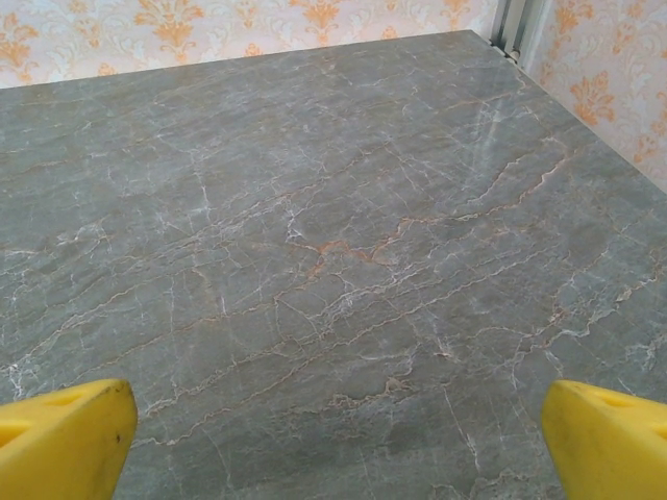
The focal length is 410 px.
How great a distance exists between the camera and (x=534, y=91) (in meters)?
0.330

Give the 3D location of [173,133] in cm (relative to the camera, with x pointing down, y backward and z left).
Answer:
(-8.5, -30.4, 12.3)

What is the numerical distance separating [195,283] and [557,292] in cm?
18.1

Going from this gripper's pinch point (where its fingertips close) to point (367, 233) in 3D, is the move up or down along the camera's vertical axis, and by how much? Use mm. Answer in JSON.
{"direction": "up", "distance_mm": 42}

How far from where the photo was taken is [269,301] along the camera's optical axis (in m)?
0.200

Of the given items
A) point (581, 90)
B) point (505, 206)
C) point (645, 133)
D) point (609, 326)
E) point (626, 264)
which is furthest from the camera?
point (581, 90)

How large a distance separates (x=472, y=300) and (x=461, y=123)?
15.9 centimetres

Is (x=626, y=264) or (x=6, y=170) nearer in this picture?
(x=626, y=264)

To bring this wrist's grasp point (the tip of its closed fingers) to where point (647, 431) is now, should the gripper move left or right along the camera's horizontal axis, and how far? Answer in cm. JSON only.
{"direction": "right", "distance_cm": 5.1}

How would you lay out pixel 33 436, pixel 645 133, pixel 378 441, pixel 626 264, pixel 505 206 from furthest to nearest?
pixel 645 133
pixel 505 206
pixel 626 264
pixel 378 441
pixel 33 436

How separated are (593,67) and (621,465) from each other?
400mm

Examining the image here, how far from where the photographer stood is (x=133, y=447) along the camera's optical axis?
156 mm

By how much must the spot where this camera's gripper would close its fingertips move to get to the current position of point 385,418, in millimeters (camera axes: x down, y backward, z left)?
(33, -68, -18)

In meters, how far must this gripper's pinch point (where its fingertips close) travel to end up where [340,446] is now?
0.074

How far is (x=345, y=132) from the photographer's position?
0.297 m

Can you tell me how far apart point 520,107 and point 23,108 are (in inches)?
15.94

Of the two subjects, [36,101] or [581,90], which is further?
[581,90]

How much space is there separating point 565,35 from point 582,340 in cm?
33.9

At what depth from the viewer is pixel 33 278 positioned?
0.703ft

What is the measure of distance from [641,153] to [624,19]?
0.359 feet

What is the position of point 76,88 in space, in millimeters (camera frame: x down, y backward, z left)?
(-141, -359, 232)

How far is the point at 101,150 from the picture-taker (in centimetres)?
29.2

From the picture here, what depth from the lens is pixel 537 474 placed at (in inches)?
5.75

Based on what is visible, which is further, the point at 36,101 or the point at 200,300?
the point at 36,101

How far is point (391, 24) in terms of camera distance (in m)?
0.420

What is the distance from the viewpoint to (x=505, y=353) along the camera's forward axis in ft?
0.583

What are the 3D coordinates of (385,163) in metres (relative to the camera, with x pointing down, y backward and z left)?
(-0.056, -0.271, -0.032)
